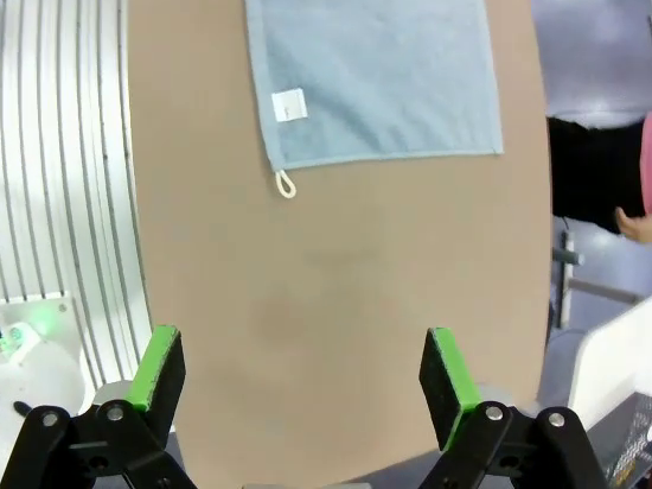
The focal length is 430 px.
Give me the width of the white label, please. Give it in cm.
Around 4 cm, I'd say.
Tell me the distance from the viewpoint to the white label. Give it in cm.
The depth is 46 cm.
